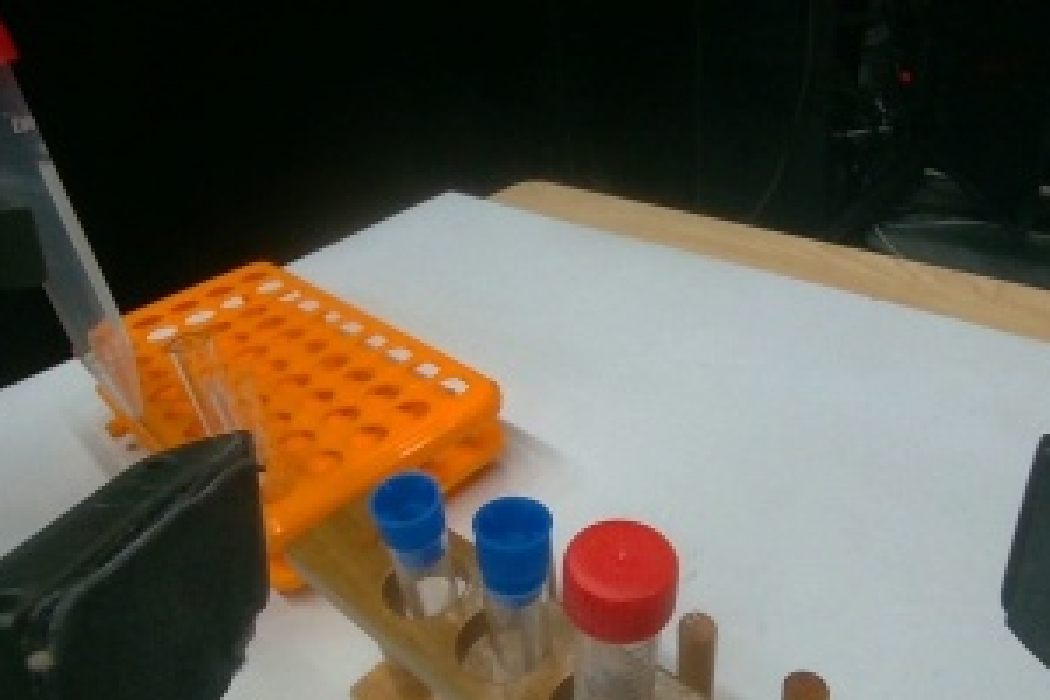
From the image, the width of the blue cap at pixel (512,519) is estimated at 0.6 inches.
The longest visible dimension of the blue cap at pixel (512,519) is 0.8 inches.
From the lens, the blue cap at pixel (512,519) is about 6.2 inches away.
